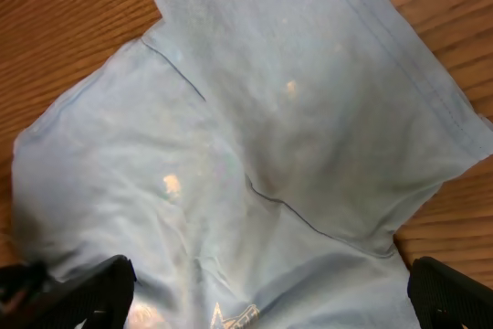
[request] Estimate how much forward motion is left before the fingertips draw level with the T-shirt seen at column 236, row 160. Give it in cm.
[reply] 10.7 cm from the fingertips.
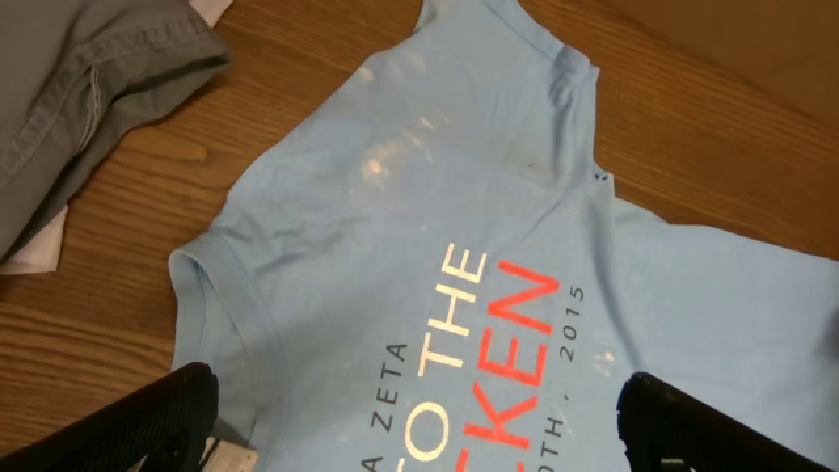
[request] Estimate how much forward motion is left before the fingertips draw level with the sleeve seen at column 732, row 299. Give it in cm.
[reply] 26.8 cm from the fingertips.
